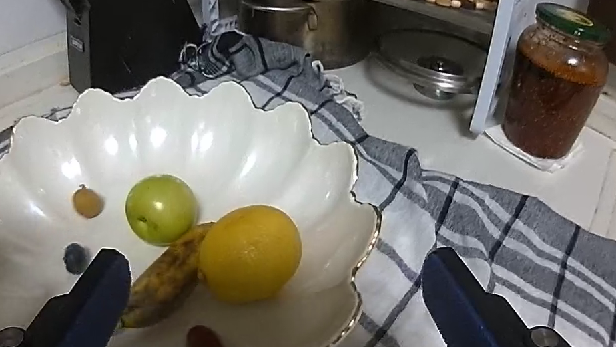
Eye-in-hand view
**If you stood in front of the camera facing into its lens, which hand would be on the side of the green apple at (160,204): right or left?**
right

**Suppose a toy car drives from the small banana at (163,285) straight to the photo's right side. Does it have to cross the middle of the photo?**
yes

**Is the right half of the image free of the small banana at (163,285)?**
yes

